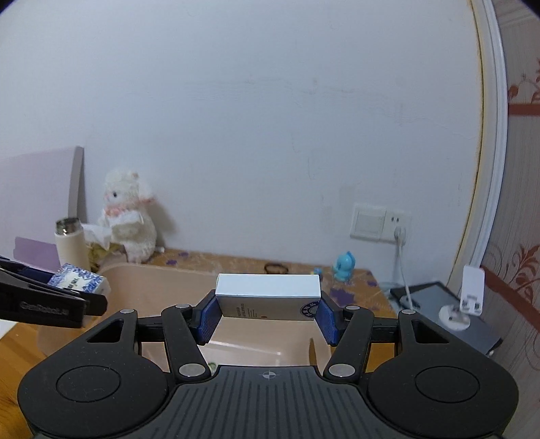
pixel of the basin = column 151, row 281
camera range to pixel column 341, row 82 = 52.6 cm
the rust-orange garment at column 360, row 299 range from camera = rust-orange garment not found
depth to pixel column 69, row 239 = 34.8 cm
